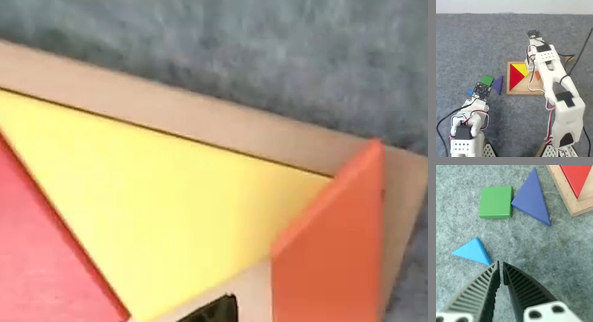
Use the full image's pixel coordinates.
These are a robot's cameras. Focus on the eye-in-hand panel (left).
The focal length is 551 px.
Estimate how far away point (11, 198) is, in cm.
13.3
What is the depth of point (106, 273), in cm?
13.9
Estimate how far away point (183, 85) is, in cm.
13.6
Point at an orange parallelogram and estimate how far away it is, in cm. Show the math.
Pixel: (330, 283)
Opposite edges: (273, 282), (380, 285)
Size in the image = √((380 - 273)² + (285 - 282)²) = 107 px
Actual size ≈ 2.2 cm
Depth = focal length · actual size / size in the image = 551 · 2.2 / 107 = 11.3 cm
